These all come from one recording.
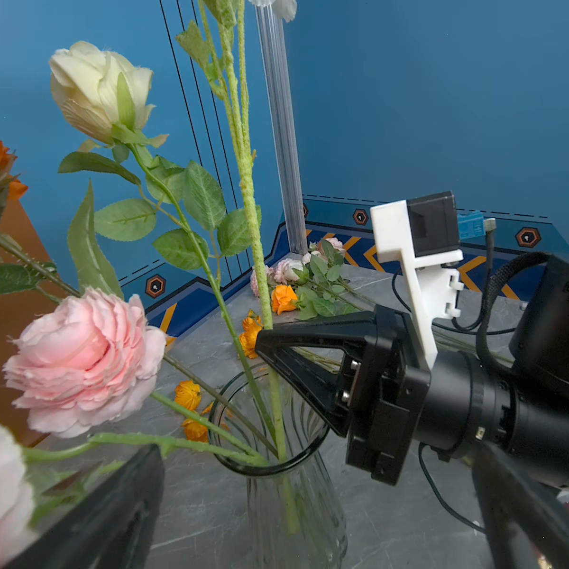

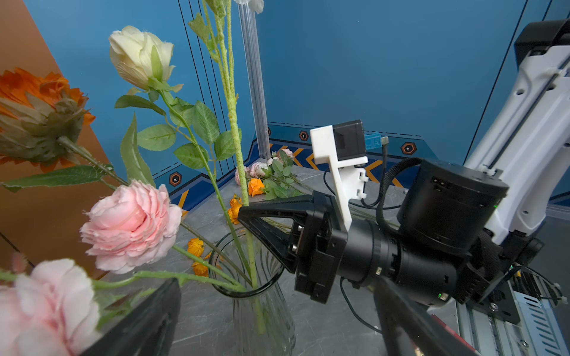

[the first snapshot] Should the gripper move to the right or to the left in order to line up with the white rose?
Left

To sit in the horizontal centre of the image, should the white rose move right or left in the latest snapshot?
Right

